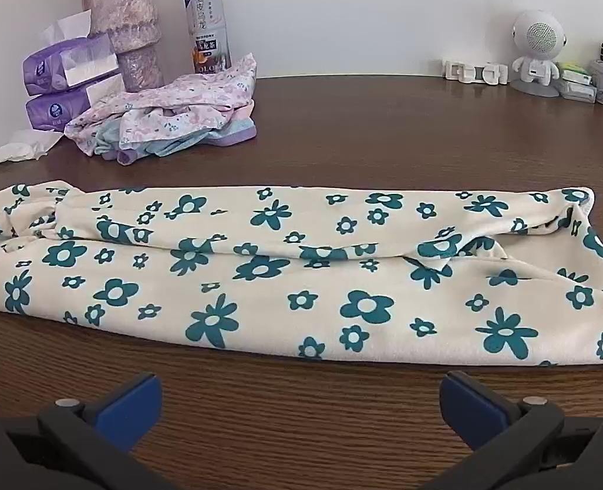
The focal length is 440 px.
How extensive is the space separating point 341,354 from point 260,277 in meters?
0.07

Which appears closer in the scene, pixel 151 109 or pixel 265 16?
pixel 151 109

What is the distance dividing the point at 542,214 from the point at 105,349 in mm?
293

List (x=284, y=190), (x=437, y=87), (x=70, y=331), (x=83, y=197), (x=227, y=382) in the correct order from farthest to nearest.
(x=437, y=87) > (x=83, y=197) > (x=284, y=190) > (x=70, y=331) > (x=227, y=382)

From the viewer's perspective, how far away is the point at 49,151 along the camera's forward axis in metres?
0.56

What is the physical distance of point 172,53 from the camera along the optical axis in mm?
737

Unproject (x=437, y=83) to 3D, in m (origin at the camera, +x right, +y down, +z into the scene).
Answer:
(0.209, -0.251, 0.626)

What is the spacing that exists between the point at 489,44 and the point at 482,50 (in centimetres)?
1.7

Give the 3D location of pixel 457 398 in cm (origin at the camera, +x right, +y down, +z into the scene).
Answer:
(4.2, 4.1, 10.7)

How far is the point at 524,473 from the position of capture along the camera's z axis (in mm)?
63

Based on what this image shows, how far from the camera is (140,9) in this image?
627 mm

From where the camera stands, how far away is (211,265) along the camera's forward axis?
10.85 inches

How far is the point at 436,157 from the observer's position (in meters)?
0.40

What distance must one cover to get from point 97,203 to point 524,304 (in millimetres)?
343

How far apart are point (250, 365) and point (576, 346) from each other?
165 millimetres

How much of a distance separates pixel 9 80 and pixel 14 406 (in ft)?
3.24

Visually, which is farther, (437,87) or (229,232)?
(437,87)

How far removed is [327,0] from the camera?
25.33 inches

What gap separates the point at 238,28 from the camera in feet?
2.28

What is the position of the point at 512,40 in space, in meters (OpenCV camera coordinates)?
(0.347, -0.342, 0.610)

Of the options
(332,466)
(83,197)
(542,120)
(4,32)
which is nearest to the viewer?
(332,466)

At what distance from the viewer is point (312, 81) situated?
66.9 centimetres

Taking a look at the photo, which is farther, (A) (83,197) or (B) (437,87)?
(B) (437,87)
